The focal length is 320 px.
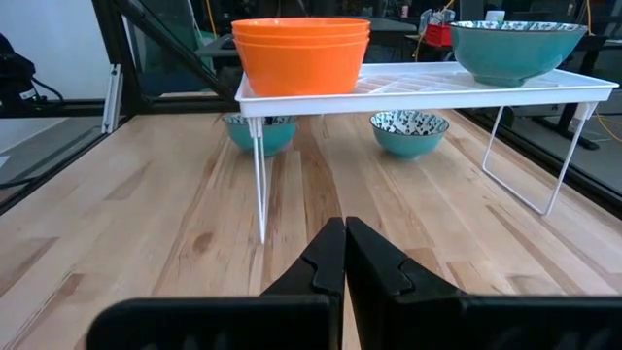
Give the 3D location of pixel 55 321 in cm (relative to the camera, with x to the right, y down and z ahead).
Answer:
(-20.9, 11.5, 24.9)

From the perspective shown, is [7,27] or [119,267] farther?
[7,27]

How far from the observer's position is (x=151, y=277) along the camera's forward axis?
289 millimetres

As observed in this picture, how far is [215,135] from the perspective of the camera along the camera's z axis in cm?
59.5

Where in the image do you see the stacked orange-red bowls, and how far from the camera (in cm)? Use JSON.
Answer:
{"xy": [302, 52], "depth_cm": 26.2}

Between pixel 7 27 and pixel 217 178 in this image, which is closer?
pixel 217 178

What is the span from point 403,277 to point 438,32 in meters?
2.580

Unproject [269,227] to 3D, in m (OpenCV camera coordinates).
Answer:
(-0.053, 0.058, 0.354)

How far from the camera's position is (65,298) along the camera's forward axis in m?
0.267

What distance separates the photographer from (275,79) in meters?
0.279

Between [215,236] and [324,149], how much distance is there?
258 mm

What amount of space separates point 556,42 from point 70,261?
0.490 metres

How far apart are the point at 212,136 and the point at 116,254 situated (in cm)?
31.9

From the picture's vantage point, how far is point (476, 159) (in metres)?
0.503

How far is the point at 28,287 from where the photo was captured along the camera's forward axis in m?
0.279

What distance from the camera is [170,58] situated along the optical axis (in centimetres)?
75.9

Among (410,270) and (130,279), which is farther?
(130,279)

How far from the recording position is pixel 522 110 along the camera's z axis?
3607 mm
